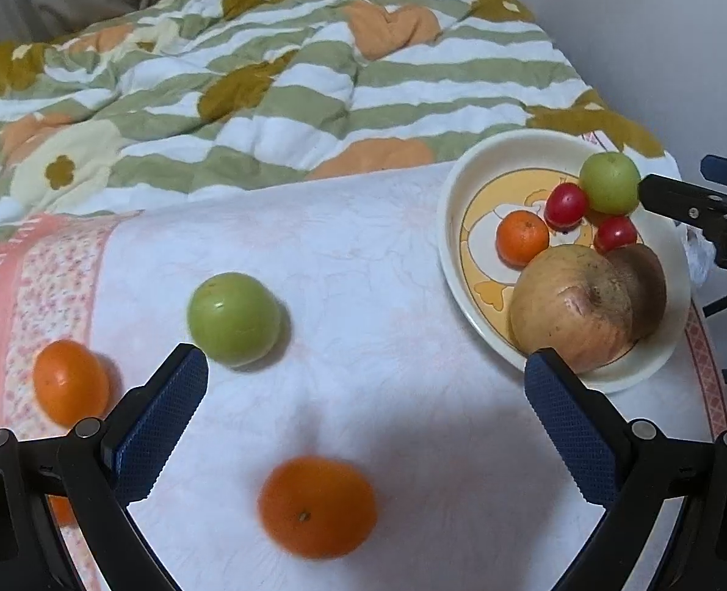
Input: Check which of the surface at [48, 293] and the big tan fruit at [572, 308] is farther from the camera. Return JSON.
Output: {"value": "surface at [48, 293]"}
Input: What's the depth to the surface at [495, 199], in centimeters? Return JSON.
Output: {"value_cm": 25.8}
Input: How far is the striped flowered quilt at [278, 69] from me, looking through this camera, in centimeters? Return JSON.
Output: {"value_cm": 58.1}
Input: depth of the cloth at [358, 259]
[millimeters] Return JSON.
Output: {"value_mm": 248}
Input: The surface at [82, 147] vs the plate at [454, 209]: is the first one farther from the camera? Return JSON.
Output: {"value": true}
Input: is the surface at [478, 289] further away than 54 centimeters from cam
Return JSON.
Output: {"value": false}
